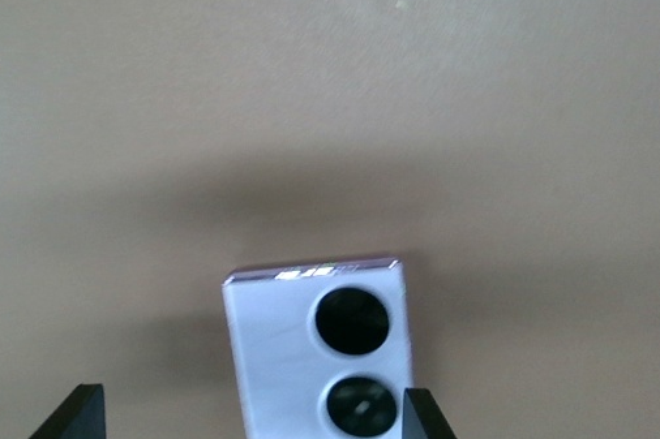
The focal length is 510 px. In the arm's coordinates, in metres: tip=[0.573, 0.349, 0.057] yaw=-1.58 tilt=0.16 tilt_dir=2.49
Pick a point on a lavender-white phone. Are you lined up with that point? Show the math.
Lavender-white phone: pixel (317, 353)
Where the gripper would land: (273, 331)
Offset right in the image: about 0.018 m
Offset up in the image: about -0.009 m
Image right, in the arm's axes = (cos(yaw), sin(yaw)) = (cos(-1.58), sin(-1.58)) = (-0.009, -1.000)
Image up, in the arm's axes = (-sin(yaw), cos(yaw)) = (1.000, -0.009)
Move = offset right * image right + offset up * image up = 0.018 * (-0.009, -1.000) + (-0.009) * (1.000, -0.009) = (-0.009, -0.018) m
New position = tip + move = (0.573, 0.349) + (-0.009, -0.018) = (0.564, 0.331) m
Distance to move = sqrt((-0.009)^2 + (-0.018)^2) = 0.02012 m
Lined up (within 0.02 m)? 0.02012 >= 0.02, so no
